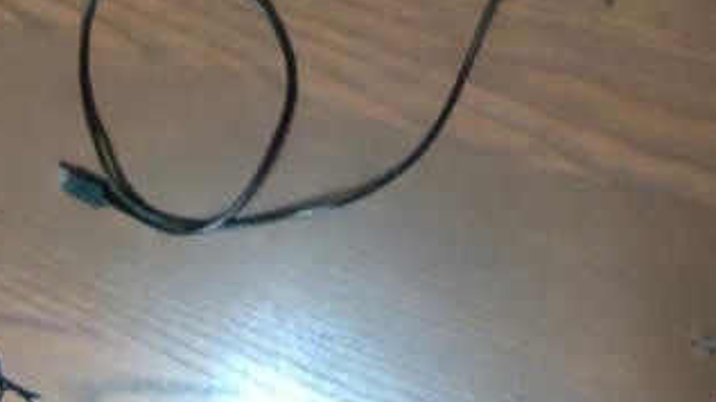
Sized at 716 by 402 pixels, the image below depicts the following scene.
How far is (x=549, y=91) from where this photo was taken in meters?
0.410

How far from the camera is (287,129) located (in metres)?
0.438

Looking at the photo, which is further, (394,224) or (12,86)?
(12,86)

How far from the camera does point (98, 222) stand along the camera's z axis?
1.515ft

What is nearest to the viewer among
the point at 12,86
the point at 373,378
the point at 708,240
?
the point at 708,240

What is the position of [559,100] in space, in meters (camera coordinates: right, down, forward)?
(0.112, -0.056, 0.410)

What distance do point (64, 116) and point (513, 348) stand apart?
1.022ft

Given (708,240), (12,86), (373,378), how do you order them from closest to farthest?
(708,240)
(373,378)
(12,86)

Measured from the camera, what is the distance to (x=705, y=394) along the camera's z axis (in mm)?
402

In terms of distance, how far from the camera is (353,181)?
0.432 metres

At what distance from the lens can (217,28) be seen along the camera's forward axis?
17.45 inches

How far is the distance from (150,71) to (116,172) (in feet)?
0.221

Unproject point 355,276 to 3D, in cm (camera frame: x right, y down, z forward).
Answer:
(-0.1, 4.4, 43.4)

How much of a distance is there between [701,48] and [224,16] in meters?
0.273

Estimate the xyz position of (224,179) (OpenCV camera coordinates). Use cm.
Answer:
(-8.1, -1.3, 44.6)

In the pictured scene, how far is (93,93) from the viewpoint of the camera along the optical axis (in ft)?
1.507

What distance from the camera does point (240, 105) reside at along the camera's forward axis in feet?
1.452

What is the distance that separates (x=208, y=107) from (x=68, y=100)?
96 millimetres

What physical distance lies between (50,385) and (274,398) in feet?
0.490

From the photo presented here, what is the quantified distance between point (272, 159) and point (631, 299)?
0.218 metres

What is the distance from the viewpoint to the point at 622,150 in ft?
1.328

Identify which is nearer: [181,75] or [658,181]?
[658,181]

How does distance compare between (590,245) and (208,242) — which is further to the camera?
(208,242)
